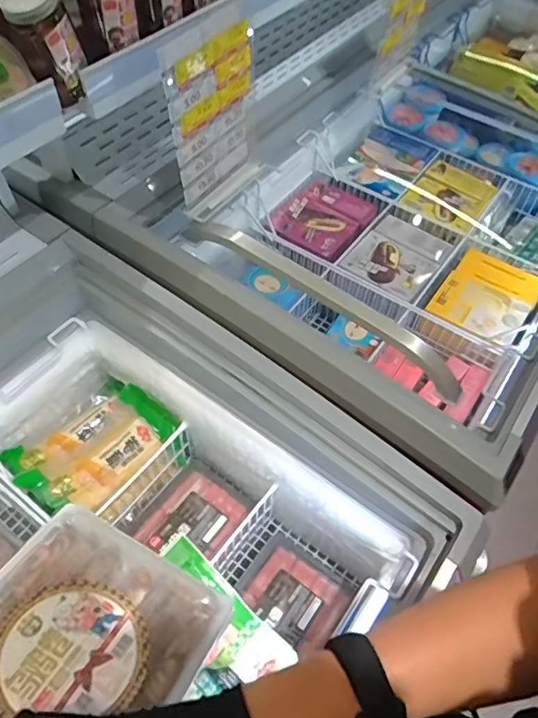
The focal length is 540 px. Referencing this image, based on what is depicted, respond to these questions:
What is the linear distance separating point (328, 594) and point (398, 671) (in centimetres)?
54.8

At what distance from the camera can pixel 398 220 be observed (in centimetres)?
127.6

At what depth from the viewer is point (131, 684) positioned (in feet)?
1.25

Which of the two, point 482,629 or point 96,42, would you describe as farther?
point 96,42

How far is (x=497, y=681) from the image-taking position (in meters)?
0.34

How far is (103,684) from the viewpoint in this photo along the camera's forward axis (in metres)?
0.38

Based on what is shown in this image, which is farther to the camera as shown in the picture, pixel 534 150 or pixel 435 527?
pixel 534 150

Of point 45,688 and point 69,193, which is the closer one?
point 45,688

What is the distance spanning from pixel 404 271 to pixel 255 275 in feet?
1.08

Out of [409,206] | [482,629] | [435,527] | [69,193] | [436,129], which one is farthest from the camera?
[436,129]

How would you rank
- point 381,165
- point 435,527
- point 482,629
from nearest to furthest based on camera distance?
point 482,629, point 435,527, point 381,165

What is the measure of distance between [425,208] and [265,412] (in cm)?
77.1

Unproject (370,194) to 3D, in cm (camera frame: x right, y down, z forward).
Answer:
(25.2, -40.9, 134.2)

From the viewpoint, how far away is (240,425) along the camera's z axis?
83.6cm

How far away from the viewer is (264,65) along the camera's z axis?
4.151 ft

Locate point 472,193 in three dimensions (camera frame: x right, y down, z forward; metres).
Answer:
(0.528, -0.428, 1.399)

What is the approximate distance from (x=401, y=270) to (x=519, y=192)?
49.7 centimetres

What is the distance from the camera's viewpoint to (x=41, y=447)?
938 mm

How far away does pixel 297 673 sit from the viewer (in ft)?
1.12

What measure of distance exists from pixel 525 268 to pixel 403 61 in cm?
61.3

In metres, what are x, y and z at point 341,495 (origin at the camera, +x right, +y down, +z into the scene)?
(0.105, 0.198, 0.782)

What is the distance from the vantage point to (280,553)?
929 mm

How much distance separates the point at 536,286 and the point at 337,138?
0.60 m
